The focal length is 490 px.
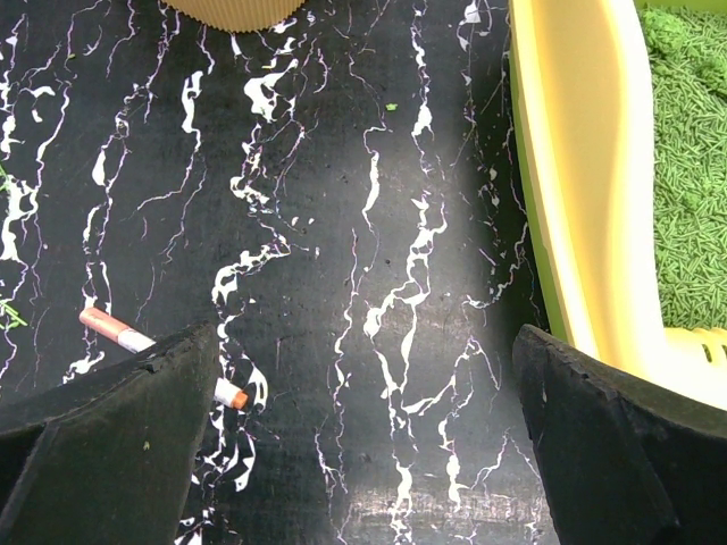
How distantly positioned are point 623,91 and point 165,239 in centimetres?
29.7

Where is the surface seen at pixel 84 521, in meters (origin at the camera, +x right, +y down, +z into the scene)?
(-0.047, 0.042, 0.082)

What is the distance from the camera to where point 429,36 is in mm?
399

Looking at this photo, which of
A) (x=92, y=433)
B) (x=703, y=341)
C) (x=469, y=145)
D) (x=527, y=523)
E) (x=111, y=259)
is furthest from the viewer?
(x=469, y=145)

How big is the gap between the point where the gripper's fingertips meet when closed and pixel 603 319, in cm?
16.7

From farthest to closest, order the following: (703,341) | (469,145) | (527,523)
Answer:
(469,145) → (527,523) → (703,341)

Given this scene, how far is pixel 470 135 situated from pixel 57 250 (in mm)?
312

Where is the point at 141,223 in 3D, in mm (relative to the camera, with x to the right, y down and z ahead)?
(-157, -35, 350)

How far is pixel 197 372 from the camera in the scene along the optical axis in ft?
0.437

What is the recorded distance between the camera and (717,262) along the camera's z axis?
13.89 inches

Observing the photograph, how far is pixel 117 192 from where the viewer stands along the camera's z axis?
35.4 centimetres

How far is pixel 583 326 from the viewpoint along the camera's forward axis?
0.265m

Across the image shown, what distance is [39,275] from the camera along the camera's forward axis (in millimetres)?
338

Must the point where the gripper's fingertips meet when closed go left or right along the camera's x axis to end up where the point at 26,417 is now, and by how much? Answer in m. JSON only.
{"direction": "left", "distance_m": 0.055}

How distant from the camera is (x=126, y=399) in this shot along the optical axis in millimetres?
95

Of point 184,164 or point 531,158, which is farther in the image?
point 184,164

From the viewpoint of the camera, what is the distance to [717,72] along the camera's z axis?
0.358 metres

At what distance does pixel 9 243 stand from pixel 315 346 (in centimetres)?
22.4

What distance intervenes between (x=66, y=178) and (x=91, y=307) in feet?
0.318

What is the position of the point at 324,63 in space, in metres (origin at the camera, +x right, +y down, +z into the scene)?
(-0.031, -0.165, 0.388)

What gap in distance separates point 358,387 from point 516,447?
11.5cm

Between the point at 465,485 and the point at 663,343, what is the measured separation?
0.513ft

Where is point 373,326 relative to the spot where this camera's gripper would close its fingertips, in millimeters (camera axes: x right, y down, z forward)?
(6, 19, 194)

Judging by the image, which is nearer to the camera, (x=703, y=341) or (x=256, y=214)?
(x=703, y=341)

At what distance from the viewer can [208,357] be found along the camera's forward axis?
0.477 feet

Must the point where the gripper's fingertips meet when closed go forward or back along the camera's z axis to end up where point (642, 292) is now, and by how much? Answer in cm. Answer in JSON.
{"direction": "forward", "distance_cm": 9.7}

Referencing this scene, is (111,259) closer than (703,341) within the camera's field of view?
No
